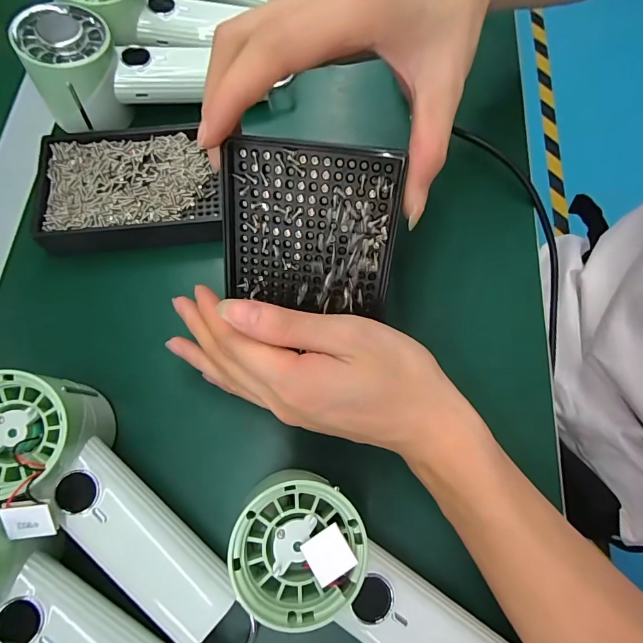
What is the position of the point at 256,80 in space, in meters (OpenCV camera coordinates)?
(-0.027, -0.098, 0.168)

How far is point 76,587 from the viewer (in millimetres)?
187

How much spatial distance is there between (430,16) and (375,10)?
0.032 metres

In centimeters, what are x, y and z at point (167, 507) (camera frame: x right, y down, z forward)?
(-9.0, 11.0, 21.6)

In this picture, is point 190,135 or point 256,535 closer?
point 256,535

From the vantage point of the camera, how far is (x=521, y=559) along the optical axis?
0.584 ft

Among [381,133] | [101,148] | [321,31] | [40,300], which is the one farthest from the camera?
[101,148]

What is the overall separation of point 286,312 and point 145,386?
12.6 cm

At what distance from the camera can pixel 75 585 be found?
0.188 meters

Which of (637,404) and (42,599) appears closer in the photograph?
(42,599)

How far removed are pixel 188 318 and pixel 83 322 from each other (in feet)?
0.285

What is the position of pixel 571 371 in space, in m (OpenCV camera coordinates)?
(0.227, 0.048, 0.345)

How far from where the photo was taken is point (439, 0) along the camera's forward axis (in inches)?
7.30

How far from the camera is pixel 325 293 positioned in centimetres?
22.1

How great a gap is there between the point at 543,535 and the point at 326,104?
256mm

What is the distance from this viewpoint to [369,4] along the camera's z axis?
168mm

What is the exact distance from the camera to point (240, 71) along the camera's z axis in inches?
6.52

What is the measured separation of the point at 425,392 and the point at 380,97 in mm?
170

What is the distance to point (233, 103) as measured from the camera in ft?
0.558

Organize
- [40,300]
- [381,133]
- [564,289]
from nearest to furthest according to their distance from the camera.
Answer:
1. [381,133]
2. [40,300]
3. [564,289]

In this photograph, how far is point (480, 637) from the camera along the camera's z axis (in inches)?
7.13

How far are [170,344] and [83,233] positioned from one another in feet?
0.359

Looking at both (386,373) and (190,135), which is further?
(190,135)
